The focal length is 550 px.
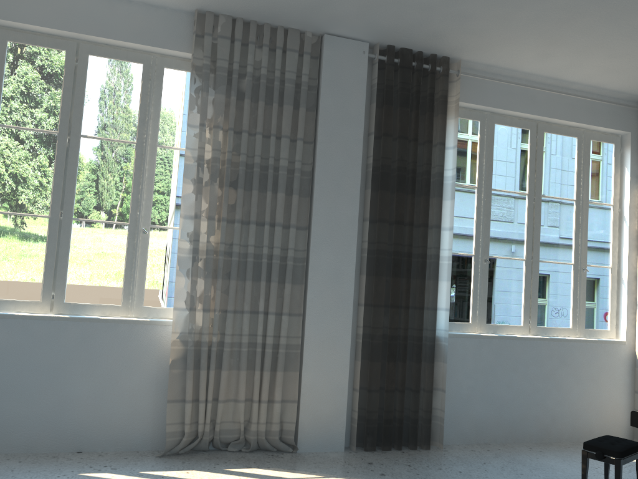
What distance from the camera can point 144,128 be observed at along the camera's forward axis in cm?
412

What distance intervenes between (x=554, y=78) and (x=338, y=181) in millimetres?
2292

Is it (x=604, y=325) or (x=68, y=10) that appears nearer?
(x=68, y=10)

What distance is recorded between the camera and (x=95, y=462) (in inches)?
142

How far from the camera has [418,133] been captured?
14.8 feet

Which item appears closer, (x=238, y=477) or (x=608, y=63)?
(x=238, y=477)

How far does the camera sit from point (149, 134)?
4.12 meters

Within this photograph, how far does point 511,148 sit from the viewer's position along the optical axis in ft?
16.6

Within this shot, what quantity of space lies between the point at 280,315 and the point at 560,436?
9.23 feet

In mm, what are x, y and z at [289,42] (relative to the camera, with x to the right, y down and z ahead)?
(-230, -1582, 4294)

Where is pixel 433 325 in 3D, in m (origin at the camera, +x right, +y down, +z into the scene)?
(0.93, 0.64, 4.47)

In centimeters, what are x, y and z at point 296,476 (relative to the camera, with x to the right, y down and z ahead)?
(-14, 150, 360)

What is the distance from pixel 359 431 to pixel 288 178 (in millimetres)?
2065

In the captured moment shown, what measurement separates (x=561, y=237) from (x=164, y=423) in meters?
3.83

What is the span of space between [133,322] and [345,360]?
1593mm

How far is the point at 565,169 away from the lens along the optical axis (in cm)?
522

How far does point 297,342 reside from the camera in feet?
13.7

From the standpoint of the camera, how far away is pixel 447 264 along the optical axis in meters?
4.62

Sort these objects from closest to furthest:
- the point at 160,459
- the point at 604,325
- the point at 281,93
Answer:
1. the point at 160,459
2. the point at 281,93
3. the point at 604,325

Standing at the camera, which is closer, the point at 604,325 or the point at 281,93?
the point at 281,93

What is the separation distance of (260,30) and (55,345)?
2764 mm

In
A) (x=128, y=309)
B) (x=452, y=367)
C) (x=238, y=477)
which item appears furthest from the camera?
(x=452, y=367)

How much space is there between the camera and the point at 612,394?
5.11 meters
